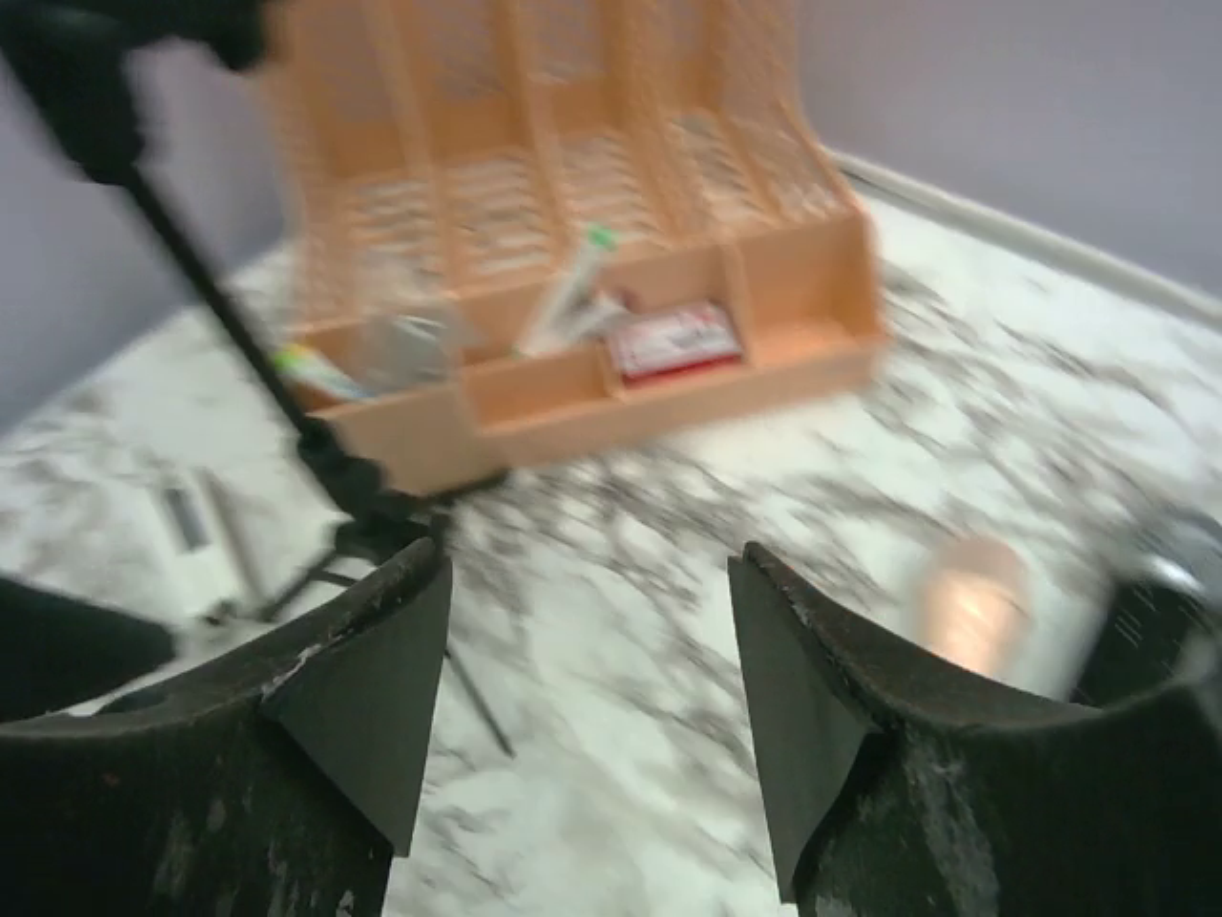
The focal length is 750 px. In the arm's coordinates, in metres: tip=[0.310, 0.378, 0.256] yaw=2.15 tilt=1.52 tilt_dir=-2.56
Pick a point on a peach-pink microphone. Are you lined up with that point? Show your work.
Peach-pink microphone: at (972, 602)
Spot straight below the gripper: (640, 821)
Gap right in the picture ≈ 0.155 m
Gap up in the picture ≈ 0.079 m
Picture right, in the arm's axes = (cos(yaw), sin(yaw)) = (cos(2.15), sin(2.15)) = (-0.547, 0.837)
Picture up, in the arm's axes = (-sin(yaw), cos(yaw)) = (-0.837, -0.547)
Move = gap right × picture right + gap up × picture up = 0.155 × (-0.547, 0.837) + 0.079 × (-0.837, -0.547) = (-0.151, 0.087) m
New position = tip + move = (0.310, 0.378) + (-0.151, 0.087) = (0.159, 0.465) m
Length of the move = √((-0.151)² + 0.087²) = 0.174 m
Lined up (within 0.02 m)? 0.174 ≥ 0.02, so no
